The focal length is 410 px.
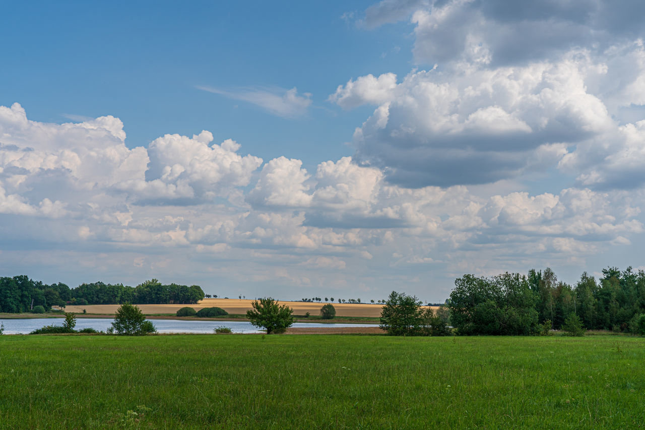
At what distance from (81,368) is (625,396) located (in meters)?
16.7

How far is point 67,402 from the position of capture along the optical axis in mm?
9336

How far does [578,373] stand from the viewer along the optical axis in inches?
515

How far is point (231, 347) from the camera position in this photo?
26703mm

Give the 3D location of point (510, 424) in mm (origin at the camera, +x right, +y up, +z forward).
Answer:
(3478, -3884, 7582)

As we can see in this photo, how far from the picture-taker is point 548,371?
44.1 ft

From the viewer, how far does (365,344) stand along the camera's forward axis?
30.4 m

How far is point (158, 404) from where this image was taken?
905cm

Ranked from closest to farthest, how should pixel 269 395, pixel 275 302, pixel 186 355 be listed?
pixel 269 395 → pixel 186 355 → pixel 275 302

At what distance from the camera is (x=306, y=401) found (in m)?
9.19

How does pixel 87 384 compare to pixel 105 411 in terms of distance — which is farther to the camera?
pixel 87 384

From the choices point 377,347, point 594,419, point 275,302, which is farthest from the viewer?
point 275,302

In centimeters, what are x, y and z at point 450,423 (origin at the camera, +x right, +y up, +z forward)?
(242, -393, 771)

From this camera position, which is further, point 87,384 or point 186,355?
point 186,355

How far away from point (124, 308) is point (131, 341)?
36.2 m

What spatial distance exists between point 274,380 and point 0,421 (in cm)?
634

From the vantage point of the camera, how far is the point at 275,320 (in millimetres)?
64312

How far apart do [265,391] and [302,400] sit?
1368 mm

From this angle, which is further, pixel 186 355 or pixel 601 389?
pixel 186 355

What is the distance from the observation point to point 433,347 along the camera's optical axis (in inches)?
1020

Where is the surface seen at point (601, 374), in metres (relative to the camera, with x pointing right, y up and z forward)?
(8.69, -4.97, 12.72)

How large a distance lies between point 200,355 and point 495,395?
46.9ft

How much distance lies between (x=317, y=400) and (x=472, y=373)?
6273mm
